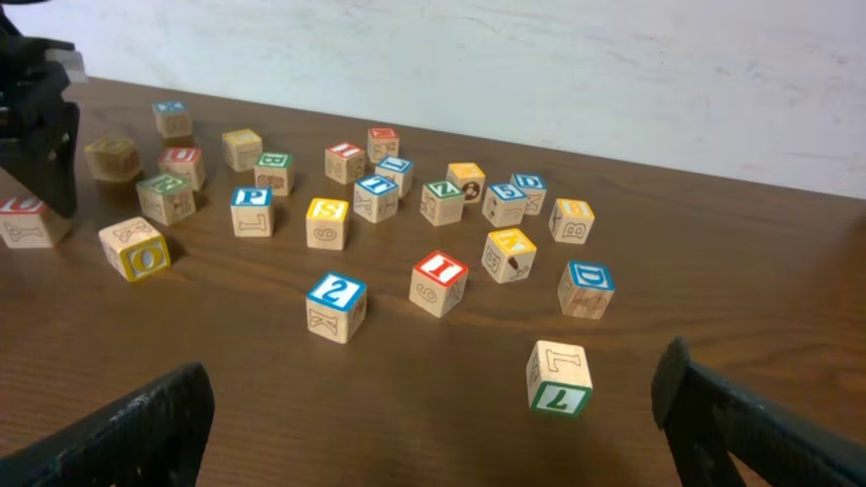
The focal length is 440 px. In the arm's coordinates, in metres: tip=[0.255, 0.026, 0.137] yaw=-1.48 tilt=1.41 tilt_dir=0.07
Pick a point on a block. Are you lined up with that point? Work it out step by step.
Block: pixel (338, 295)
Spot straight below the gripper: below the picture
Gap right in the picture ≈ -0.046 m
Gap up in the picture ≈ 0.152 m
Picture right, in the arm's axes = (cos(yaw), sin(yaw)) = (cos(-1.48), sin(-1.48)) = (0.091, -0.996)
Picture up, in the arm's axes = (-sin(yaw), cos(yaw)) = (0.996, 0.091)
Move = gap right * picture right + gap up * picture up = -0.046 * (0.091, -0.996) + 0.152 * (0.996, 0.091) = (0.147, 0.060) m
New position = tip + move = (0.255, 0.026) + (0.147, 0.060) = (0.402, 0.086) m
Distance to move = sqrt(0.147^2 + 0.060^2) = 0.159 m
Lined up (within 0.02 m)? 0.159 >= 0.02, so no
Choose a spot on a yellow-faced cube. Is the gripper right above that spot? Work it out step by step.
Yellow-faced cube: pixel (329, 210)
Spot straight below the gripper: below the picture
Gap right in the picture ≈ -0.071 m
Gap up in the picture ≈ 0.247 m
Picture right, in the arm's axes = (cos(yaw), sin(yaw)) = (cos(-1.48), sin(-1.48)) = (0.091, -0.996)
Picture up, in the arm's axes = (-sin(yaw), cos(yaw)) = (0.996, 0.091)
Move = gap right * picture right + gap up * picture up = -0.071 * (0.091, -0.996) + 0.247 * (0.996, 0.091) = (0.240, 0.093) m
New position = tip + move = (0.255, 0.026) + (0.240, 0.093) = (0.495, 0.119) m
Distance to move = sqrt(0.240^2 + 0.093^2) = 0.257 m
Lined up (within 0.02 m)? 0.257 >= 0.02, so no
